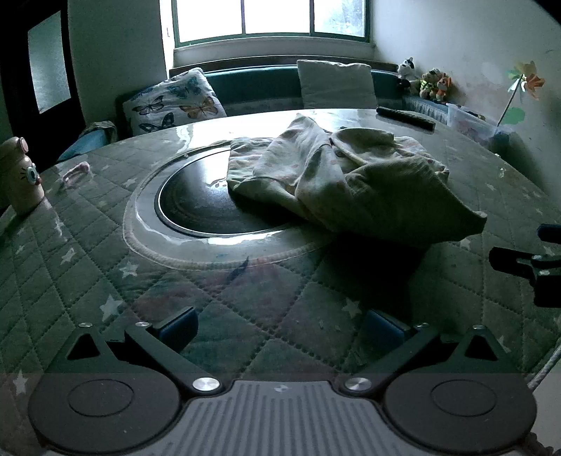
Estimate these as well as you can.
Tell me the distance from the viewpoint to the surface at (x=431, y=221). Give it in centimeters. Its depth is about 16.9 cm.
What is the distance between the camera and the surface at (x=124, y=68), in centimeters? The depth is 133.9 cm.
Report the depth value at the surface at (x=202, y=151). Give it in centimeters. 41.9 cm or so.
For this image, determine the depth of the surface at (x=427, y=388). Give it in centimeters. Approximately 5.2 cm.
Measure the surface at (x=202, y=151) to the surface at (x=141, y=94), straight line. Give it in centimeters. About 146.7 cm apart.
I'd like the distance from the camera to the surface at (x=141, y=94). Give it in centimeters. Estimated at 132.5 cm.
